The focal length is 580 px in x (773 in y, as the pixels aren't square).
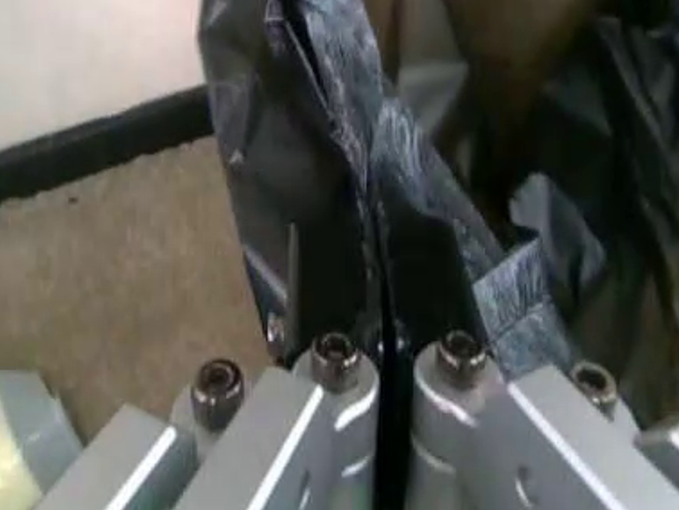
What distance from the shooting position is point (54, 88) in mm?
472

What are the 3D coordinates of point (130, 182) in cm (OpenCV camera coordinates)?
(-20.1, -5.3, 54.8)

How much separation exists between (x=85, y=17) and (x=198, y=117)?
13.9 cm

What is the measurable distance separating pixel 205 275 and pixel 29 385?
0.524ft

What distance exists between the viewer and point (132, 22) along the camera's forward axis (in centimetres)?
46.4

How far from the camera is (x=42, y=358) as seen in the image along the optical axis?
478mm

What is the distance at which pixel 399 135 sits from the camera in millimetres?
129

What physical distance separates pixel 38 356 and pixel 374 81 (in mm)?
446

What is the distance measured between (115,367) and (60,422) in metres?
0.069

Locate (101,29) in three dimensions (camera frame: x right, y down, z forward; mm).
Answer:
(-193, -137, 456)

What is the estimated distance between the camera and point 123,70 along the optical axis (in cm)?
49.2

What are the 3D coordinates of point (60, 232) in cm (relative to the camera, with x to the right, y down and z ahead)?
(-25.4, -1.6, 51.8)

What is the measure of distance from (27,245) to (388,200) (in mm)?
482

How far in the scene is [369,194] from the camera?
12.5cm

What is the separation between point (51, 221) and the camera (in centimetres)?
52.0

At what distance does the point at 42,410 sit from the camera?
419 mm

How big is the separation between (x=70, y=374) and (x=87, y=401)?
2.3 centimetres

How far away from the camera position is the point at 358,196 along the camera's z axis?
125 millimetres
